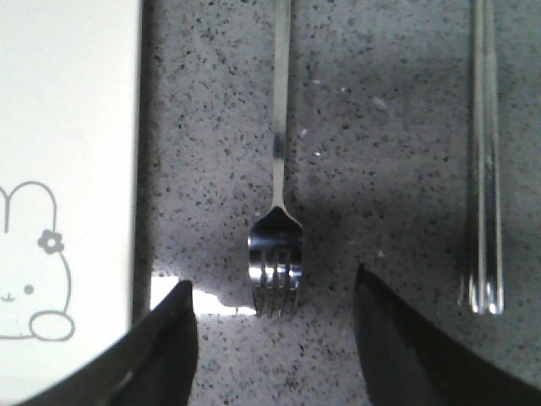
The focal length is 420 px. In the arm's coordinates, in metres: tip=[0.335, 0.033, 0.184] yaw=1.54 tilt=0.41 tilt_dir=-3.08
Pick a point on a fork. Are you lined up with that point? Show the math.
Fork: pixel (275, 238)
Going straight down, the gripper lands at: (283, 273)
Offset right in the picture: about -0.002 m
Offset up in the picture: about 0.015 m
Picture right, in the arm's axes = (cos(yaw), sin(yaw)) = (cos(1.54), sin(1.54)) = (0.031, 1.000)
Picture up, in the arm's axes = (-sin(yaw), cos(yaw)) = (-1.000, 0.031)
Move = offset right * picture right + offset up * picture up = -0.002 * (0.031, 1.000) + 0.015 * (-1.000, 0.031) = (-0.015, -0.002) m
Target = tip + move = (0.335, 0.033) + (-0.015, -0.002) = (0.320, 0.031) m
Length of the move = sqrt((-0.015)^2 + (-0.002)^2) = 0.015 m
Lined up (within 0.02 m)? 0.015 < 0.02, so yes
